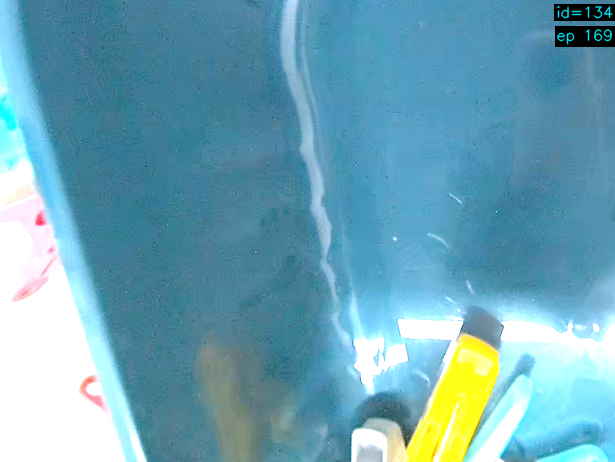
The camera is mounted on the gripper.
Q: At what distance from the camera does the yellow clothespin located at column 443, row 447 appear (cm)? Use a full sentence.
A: Seen from the camera, the yellow clothespin located at column 443, row 447 lies at a depth of 13.1 cm.
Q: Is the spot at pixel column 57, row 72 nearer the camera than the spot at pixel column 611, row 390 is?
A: yes
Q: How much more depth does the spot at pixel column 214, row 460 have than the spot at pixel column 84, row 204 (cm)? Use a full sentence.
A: From the viewpoint, the spot at pixel column 214, row 460 is farther than the spot at pixel column 84, row 204 by approximately 2.2 cm.
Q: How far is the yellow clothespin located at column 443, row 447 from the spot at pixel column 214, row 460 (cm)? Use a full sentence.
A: The distance from the yellow clothespin located at column 443, row 447 to the spot at pixel column 214, row 460 is 5.8 cm.
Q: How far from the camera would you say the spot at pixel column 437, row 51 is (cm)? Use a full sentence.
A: The distance from the camera to the spot at pixel column 437, row 51 is 11.5 cm.
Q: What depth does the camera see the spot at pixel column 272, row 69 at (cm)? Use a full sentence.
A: From where the picture was taken, the spot at pixel column 272, row 69 is about 12.0 cm away.
